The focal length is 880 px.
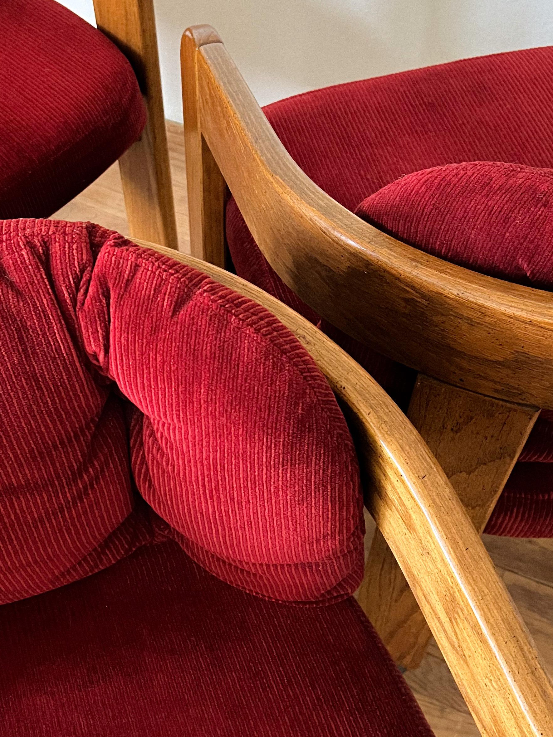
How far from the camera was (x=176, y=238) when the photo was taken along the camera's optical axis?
1482 mm

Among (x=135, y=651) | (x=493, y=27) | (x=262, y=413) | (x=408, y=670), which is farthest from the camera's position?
(x=493, y=27)

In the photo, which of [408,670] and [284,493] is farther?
[408,670]

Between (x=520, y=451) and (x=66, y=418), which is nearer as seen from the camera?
(x=66, y=418)

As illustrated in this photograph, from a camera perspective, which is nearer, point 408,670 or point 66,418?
point 66,418

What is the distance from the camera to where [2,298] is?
584 mm

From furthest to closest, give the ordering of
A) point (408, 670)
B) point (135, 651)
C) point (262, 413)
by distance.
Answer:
point (408, 670) > point (135, 651) > point (262, 413)

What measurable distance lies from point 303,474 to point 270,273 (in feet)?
1.39

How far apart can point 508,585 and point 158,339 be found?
0.86 metres

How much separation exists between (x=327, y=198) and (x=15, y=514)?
35cm

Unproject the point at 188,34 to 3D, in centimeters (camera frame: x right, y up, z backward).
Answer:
(-10, 36, -96)

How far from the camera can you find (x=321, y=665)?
0.70 m

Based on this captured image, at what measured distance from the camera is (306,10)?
5.22 feet

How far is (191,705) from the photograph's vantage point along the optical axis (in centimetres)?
67

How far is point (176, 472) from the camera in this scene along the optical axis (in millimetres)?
641

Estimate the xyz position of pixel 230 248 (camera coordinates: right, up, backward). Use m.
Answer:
(-0.06, 0.15, -1.07)

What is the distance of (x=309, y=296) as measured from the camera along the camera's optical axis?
75cm

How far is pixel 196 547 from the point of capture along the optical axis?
28.1 inches

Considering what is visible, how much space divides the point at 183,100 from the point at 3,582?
0.62 meters

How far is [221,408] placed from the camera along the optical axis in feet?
1.90

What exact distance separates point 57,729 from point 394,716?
0.87ft

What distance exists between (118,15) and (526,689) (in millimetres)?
1007

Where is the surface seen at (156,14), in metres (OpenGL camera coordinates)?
(-0.23, 0.68, -1.71)
